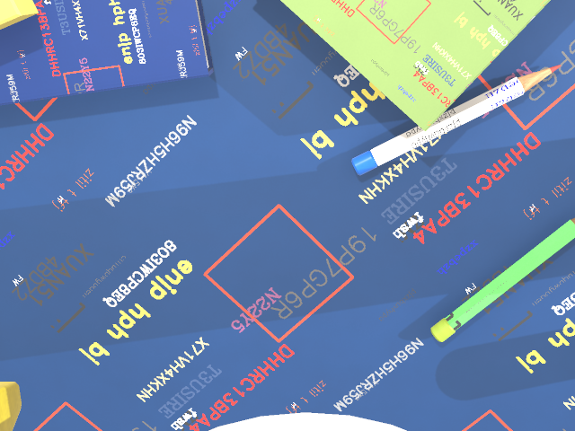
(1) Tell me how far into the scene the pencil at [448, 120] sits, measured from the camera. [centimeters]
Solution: 35.7 cm or so.
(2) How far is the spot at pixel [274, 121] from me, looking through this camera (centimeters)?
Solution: The spot at pixel [274, 121] sits about 36.9 cm away.
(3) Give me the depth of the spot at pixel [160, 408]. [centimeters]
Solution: Around 43.0 cm.
